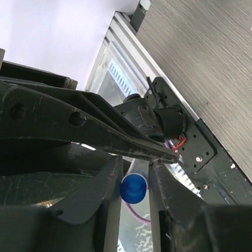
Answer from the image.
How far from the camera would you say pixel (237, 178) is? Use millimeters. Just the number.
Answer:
437
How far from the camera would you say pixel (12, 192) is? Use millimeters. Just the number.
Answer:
128
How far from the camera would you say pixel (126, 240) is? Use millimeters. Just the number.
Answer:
751
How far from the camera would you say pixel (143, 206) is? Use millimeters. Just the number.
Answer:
662
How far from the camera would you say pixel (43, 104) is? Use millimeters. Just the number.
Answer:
123
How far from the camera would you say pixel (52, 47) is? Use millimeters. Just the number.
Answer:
637
